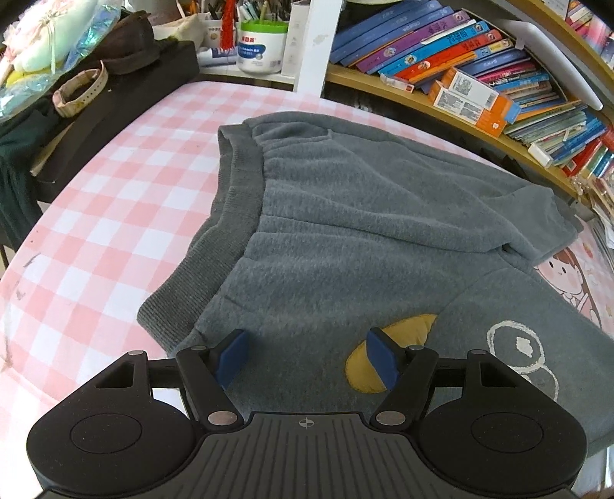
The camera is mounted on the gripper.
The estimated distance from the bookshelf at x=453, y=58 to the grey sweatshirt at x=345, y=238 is 43.6 cm.
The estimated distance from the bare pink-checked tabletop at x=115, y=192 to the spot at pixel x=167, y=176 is 5.3 cm.
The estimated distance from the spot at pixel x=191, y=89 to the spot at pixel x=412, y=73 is 37.4 cm.
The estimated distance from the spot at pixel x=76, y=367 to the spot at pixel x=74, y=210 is 14.8 cm.
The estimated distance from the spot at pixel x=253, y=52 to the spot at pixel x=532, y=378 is 58.3 cm.
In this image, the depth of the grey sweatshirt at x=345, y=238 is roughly 20.2 cm.
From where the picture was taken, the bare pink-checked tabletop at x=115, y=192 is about 21.5 cm away.
